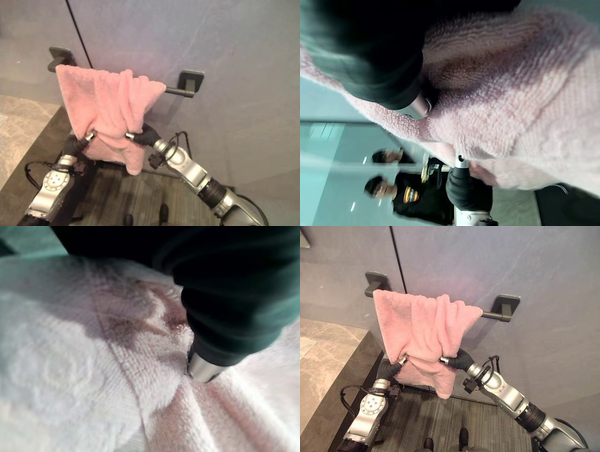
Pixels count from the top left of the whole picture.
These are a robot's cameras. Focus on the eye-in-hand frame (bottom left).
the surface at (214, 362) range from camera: 8.0 centimetres
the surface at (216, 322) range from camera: 6.6 centimetres
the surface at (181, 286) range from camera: 8.2 centimetres
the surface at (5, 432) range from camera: 9.8 centimetres
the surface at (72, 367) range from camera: 11.6 centimetres
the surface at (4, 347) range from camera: 10.8 centimetres
